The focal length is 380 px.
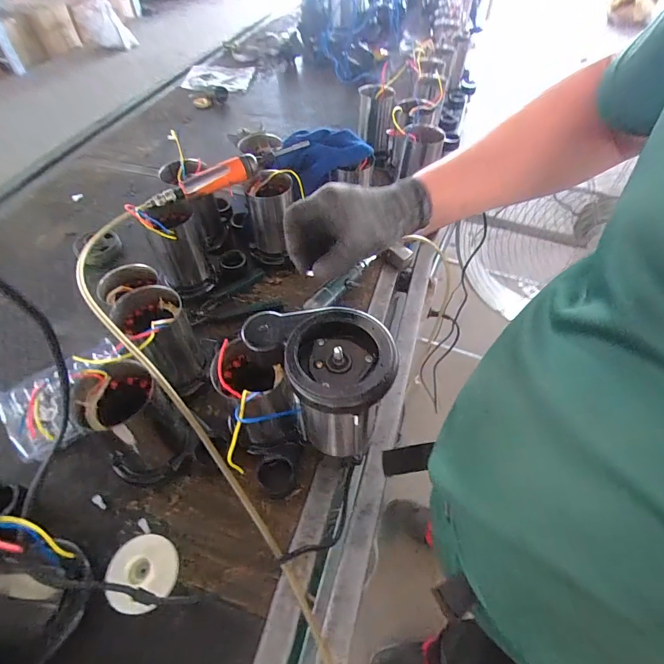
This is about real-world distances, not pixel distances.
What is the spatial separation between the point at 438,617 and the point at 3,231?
58.87 inches

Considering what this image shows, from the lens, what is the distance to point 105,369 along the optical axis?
47.7 centimetres

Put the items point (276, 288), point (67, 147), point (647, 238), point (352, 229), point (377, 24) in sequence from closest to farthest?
1. point (647, 238)
2. point (352, 229)
3. point (276, 288)
4. point (67, 147)
5. point (377, 24)

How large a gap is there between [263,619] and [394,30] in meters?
2.060

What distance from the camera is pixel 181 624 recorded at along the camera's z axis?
0.449 m

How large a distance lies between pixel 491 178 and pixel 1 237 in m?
1.043

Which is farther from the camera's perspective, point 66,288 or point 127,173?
point 127,173

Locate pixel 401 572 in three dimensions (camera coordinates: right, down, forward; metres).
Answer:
(0.210, 0.724, 1.155)

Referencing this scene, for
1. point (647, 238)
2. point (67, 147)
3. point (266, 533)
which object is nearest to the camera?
point (647, 238)

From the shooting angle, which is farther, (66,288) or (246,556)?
(66,288)

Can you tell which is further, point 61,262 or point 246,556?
point 61,262

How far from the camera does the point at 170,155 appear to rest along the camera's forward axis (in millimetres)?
1129

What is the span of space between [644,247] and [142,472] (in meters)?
0.583

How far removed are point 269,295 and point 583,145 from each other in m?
0.555

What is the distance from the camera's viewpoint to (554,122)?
1.270ft

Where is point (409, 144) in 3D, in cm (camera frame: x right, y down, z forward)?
(15.8, -38.5, 78.6)

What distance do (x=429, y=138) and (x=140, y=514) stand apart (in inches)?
33.31

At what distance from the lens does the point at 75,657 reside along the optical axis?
41.6 cm

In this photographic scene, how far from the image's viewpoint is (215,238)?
2.676ft

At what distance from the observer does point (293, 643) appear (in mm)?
433

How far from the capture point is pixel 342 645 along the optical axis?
17.37 inches

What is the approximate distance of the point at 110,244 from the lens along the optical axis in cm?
83.6

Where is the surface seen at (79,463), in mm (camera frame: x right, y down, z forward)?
(-370, 193, 561)
